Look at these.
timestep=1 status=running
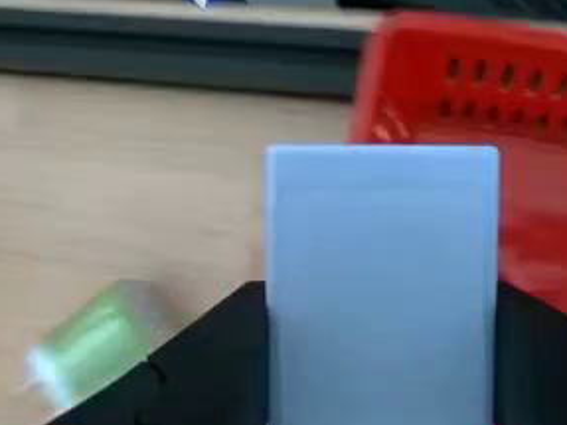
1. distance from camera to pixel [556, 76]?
Depth: 15.9 centimetres.
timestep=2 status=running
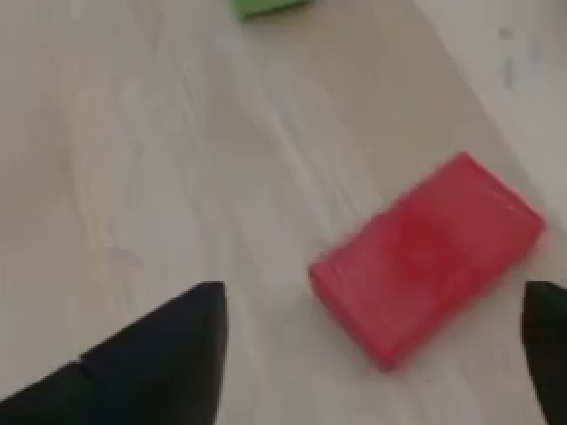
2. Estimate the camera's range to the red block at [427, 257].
Estimated at 17.8 centimetres.
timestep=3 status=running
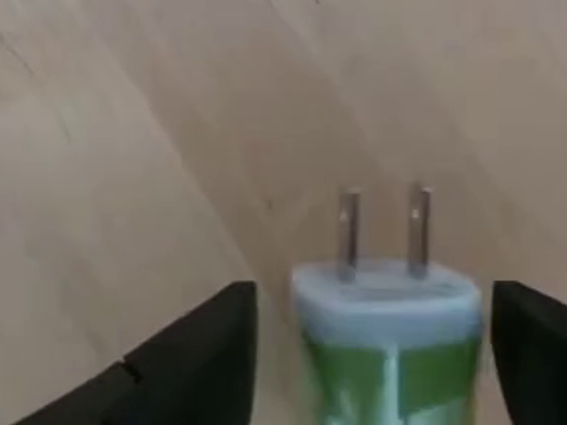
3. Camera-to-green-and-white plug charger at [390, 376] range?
9.8 centimetres from the camera.
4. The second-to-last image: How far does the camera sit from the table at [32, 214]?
Somewhere near 21.9 centimetres.
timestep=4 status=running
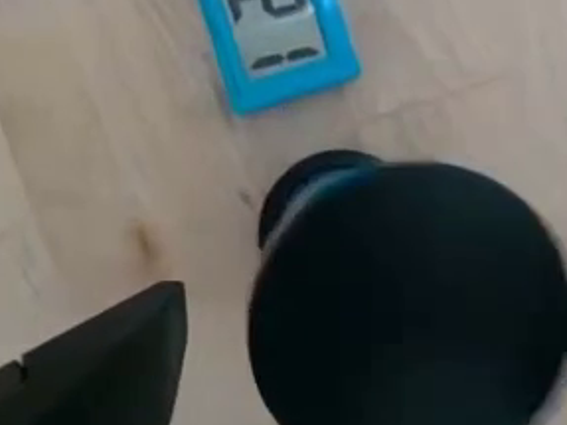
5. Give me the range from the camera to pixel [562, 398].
The camera is 19.5 centimetres from pixel [562, 398].
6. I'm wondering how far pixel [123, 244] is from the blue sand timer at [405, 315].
I get 11.5 centimetres.
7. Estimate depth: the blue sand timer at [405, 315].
The blue sand timer at [405, 315] sits about 8.9 centimetres away.
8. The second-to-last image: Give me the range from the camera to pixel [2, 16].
Close to 11.8 centimetres.
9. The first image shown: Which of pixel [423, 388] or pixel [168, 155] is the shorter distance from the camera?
That would be pixel [423, 388].
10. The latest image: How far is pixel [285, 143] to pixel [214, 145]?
The distance is about 2.0 centimetres.
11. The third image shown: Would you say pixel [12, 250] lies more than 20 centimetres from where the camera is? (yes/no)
no
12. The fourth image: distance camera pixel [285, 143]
Somewhere near 18.4 centimetres.
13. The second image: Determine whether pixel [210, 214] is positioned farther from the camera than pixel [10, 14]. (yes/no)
no
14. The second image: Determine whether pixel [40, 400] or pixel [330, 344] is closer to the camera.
Pixel [40, 400] is the nearer one.
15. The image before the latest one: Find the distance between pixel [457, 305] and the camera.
The depth is 10.0 centimetres.
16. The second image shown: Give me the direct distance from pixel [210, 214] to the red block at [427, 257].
About 7.3 centimetres apart.
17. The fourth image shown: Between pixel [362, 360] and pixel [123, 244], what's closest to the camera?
Pixel [362, 360] is nearer the lens.
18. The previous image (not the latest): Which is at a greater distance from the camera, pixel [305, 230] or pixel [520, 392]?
Pixel [305, 230] is the farther one.
